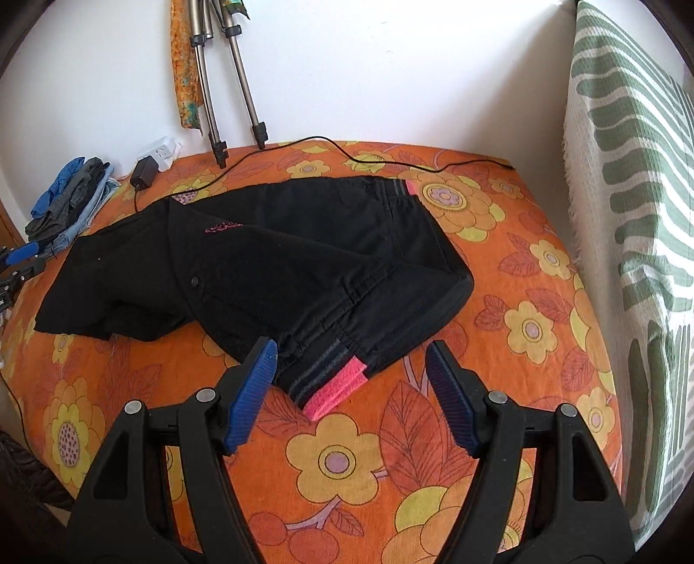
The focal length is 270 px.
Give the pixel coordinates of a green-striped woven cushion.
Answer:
[629,217]

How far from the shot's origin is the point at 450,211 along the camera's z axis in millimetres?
322

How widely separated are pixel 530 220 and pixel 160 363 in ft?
1.59

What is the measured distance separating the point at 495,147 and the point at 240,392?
56.1cm

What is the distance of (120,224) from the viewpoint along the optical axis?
31.3 cm

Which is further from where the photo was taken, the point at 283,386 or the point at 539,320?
the point at 539,320

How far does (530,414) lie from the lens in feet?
0.21

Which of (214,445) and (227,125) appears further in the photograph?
(227,125)

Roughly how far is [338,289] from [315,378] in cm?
6.6

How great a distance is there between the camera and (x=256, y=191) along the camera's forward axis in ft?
1.06

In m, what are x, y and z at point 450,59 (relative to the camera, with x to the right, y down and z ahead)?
(0.173, -0.362, 0.316)

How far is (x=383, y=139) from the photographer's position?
46.0 cm

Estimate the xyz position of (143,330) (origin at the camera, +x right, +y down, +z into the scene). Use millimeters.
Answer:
(-204, 56, 205)

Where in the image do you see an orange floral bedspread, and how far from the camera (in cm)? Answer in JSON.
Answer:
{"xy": [520, 304], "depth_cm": 23.1}

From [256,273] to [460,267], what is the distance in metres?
0.17

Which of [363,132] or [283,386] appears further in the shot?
[363,132]

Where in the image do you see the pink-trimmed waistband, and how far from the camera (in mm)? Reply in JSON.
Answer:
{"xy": [335, 391], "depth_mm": 175}

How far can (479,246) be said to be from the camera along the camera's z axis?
282mm

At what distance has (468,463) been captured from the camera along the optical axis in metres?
0.14

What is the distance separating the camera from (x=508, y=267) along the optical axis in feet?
0.86
